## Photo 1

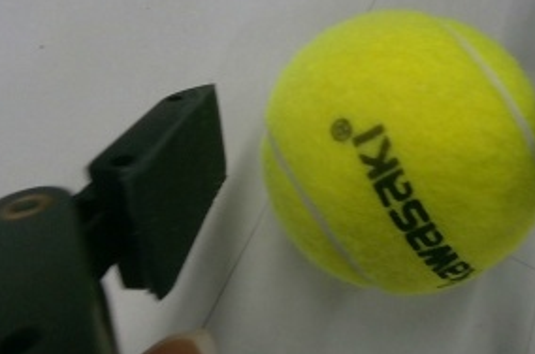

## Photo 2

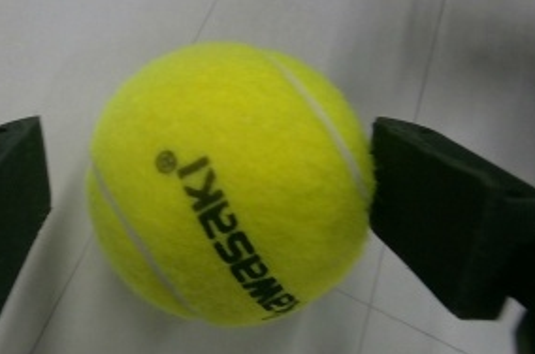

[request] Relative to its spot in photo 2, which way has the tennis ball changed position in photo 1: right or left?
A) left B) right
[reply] B)
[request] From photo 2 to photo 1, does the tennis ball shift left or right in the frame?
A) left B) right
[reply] B)
